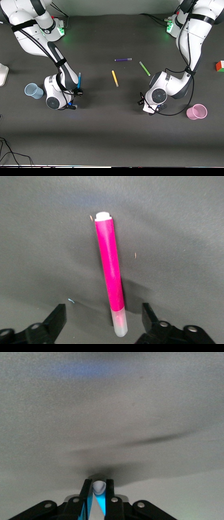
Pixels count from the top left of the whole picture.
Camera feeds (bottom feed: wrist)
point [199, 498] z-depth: 19.2 cm
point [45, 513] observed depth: 10.1 cm
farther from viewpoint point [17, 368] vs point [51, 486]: point [51, 486]
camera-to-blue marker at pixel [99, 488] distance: 15.1 cm
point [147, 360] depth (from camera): 9.0 cm
